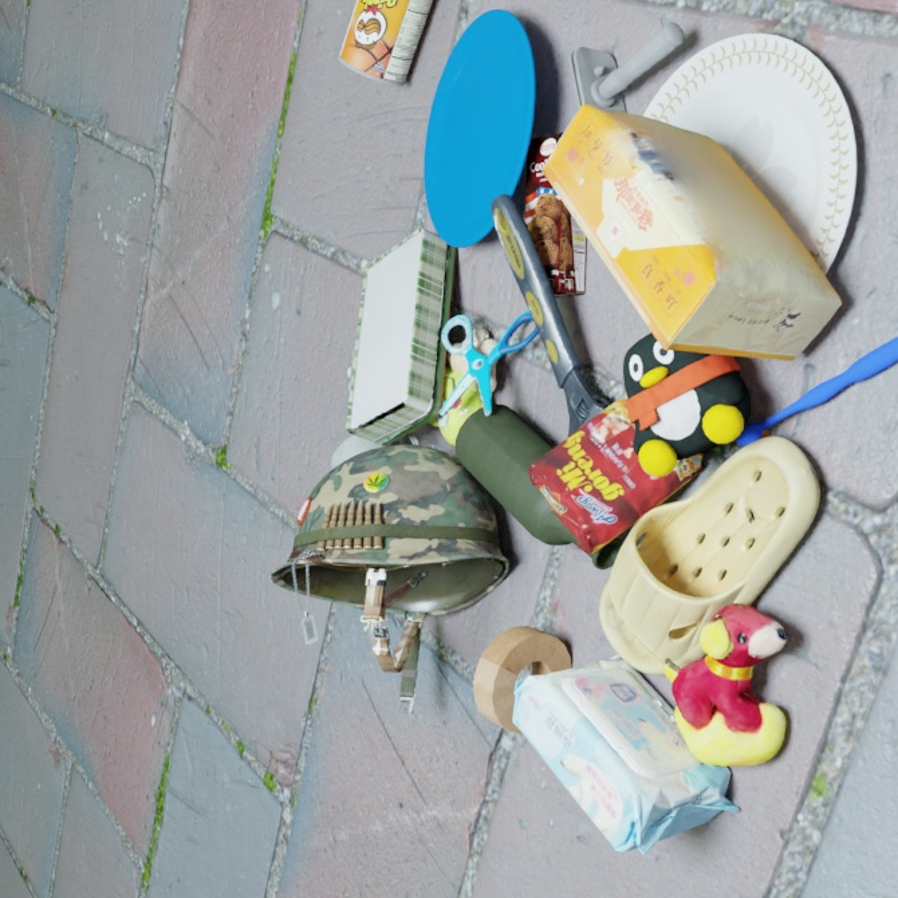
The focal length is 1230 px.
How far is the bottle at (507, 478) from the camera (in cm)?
110.9
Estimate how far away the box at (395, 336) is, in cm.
125.0
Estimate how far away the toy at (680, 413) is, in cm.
95.6
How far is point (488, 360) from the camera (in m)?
1.16
